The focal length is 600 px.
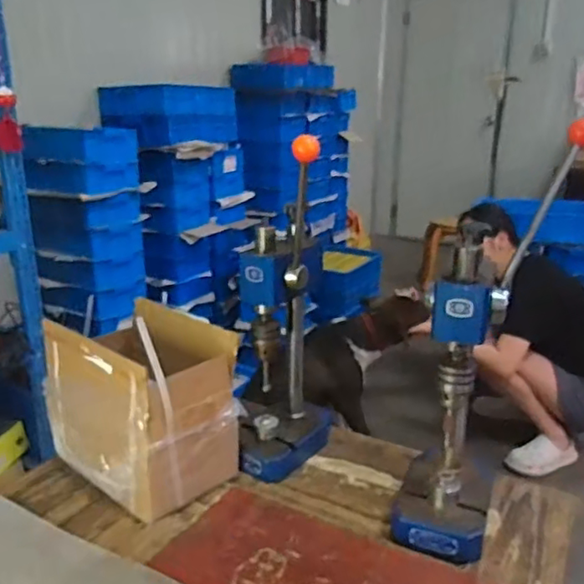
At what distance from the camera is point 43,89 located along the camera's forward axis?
2.05 m

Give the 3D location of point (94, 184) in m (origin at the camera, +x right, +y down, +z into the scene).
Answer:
(-0.600, -0.327, 1.822)

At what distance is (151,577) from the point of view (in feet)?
2.40

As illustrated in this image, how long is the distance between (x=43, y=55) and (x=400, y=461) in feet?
5.90

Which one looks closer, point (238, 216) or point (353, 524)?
point (353, 524)

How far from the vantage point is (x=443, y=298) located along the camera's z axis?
29.27 inches

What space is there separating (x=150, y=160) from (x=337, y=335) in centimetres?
94.2

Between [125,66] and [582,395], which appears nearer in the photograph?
[582,395]

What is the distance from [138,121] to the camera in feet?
7.33

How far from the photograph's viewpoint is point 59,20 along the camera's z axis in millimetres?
2035

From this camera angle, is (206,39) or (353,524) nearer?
(353,524)

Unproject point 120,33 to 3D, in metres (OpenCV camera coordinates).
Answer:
(-0.655, -0.988, 2.289)

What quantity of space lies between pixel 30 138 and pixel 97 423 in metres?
1.26

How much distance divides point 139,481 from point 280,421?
0.919 ft

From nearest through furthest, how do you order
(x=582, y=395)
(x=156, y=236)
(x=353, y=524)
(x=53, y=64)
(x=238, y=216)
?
(x=353, y=524), (x=582, y=395), (x=53, y=64), (x=156, y=236), (x=238, y=216)

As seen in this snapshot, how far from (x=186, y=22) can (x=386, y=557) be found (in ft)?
7.86

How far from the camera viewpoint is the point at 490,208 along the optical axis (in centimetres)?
197.2

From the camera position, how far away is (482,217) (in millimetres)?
1991

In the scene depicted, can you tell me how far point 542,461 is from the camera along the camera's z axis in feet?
6.16

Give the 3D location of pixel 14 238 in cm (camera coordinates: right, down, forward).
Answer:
(-66.1, -12.9, 142.6)

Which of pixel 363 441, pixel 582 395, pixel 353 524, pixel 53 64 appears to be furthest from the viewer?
pixel 53 64

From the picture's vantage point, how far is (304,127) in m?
2.88

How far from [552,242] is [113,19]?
1.79m
